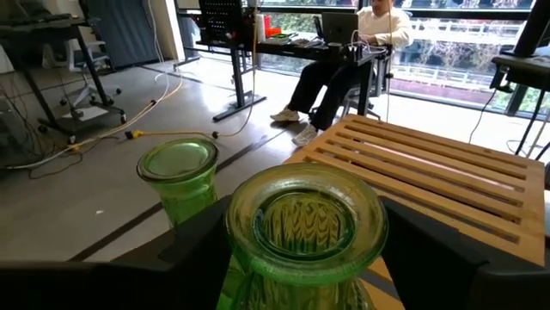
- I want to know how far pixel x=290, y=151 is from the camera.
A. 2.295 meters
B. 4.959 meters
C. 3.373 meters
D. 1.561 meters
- A
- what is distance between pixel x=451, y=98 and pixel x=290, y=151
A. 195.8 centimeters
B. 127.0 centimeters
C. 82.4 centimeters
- A
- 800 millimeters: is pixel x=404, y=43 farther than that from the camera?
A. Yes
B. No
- A
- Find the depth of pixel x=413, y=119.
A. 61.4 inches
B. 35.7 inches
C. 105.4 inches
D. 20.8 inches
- C
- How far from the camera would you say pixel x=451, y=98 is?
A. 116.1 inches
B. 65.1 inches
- A
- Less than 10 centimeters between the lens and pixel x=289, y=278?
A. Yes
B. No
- A
